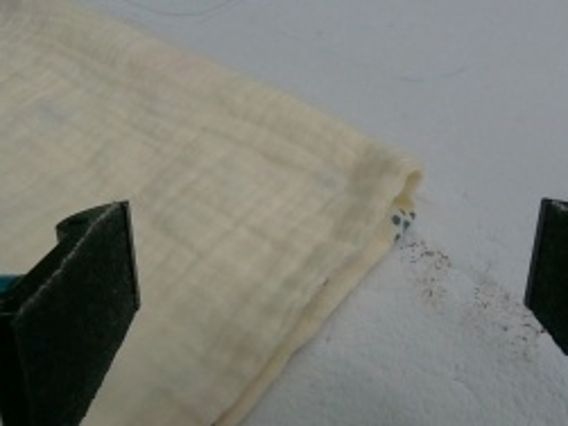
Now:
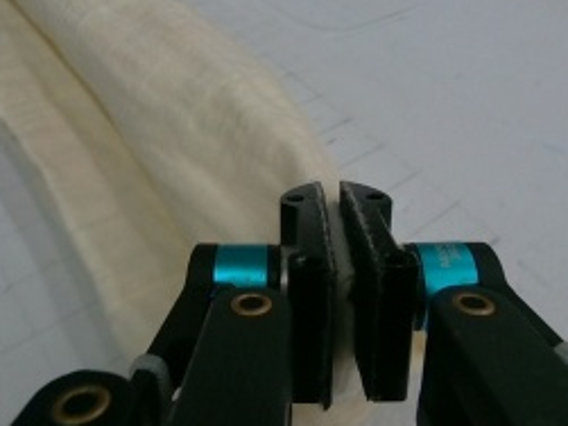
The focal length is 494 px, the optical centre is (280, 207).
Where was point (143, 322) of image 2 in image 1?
hidden
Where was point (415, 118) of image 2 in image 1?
[284, 80]
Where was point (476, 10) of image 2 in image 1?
out of view
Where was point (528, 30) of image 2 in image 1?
out of view
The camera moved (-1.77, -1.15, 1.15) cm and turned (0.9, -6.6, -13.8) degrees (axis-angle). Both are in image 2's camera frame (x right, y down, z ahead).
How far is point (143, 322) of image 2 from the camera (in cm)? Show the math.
Same point in image 1: hidden, so can't triangulate
Depth by eye ≈ 13.2 cm
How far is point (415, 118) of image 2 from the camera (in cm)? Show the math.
Same point in image 1: (284, 80)
Lens distortion: small
Without the rotation = (284, 80) rotated by (-0.9, 6.6, 13.8) degrees = (370, 98)
Disparity in x = 370 − 415 = -45 px
Pixels from centre = 370 − 280 = 90 px
Depth = (focal length × move right − pixels from centre × move ahead) / disparity = (494 × (-1.77) − 90 × 1.15) / (-45) = (-874.38 − 103.5) / (-45) = -977.88 / (-45) = 21.7 cm
